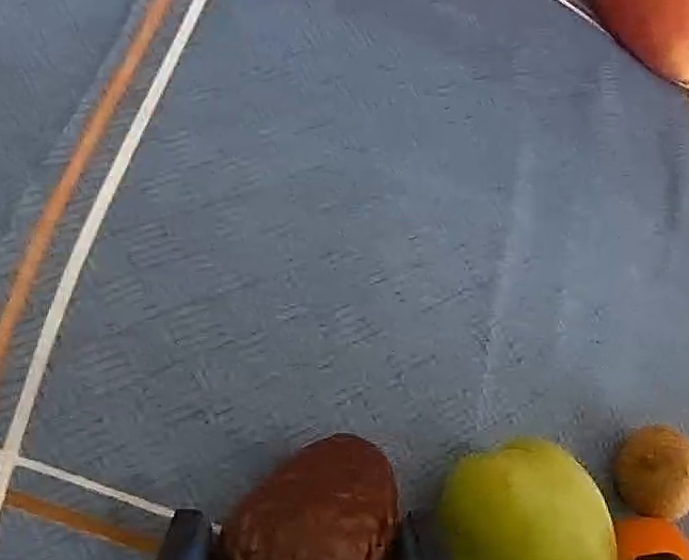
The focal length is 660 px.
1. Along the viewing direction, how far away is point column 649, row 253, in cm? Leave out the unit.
19.6
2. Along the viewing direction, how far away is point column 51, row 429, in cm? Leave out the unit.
11.9
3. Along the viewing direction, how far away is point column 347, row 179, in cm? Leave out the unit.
16.5
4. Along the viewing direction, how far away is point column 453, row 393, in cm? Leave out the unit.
15.4
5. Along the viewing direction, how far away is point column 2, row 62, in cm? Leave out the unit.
14.4
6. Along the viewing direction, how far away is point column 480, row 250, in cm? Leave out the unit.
17.2
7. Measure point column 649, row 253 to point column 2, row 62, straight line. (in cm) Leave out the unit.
19.7
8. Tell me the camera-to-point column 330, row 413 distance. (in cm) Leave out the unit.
14.1
